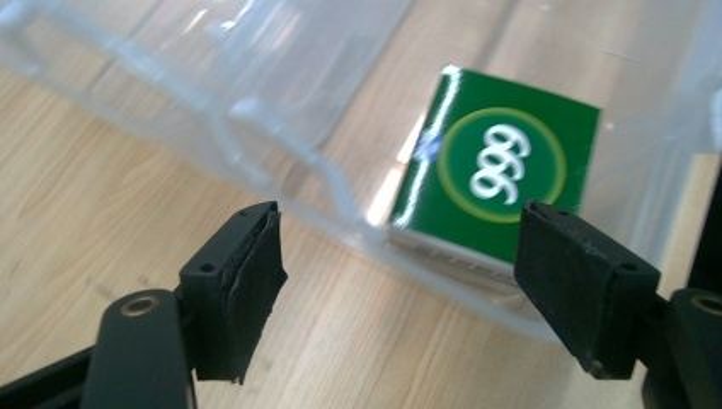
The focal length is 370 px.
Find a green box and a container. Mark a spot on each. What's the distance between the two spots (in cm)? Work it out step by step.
Green box: at (503, 150), depth: about 16.0 cm
Container: at (227, 79), depth: about 28.9 cm
Gap in the image plane: about 18.3 cm
Depth gap = 28.9 - 16.0 = 12.9 cm
Total distance = sqrt(gap in the image plane^2 + depth gap^2) = sqrt(18.3^2 + 12.9^2) = 22.4 cm
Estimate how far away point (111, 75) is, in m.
0.302
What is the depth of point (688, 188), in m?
0.228
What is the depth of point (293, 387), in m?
0.217
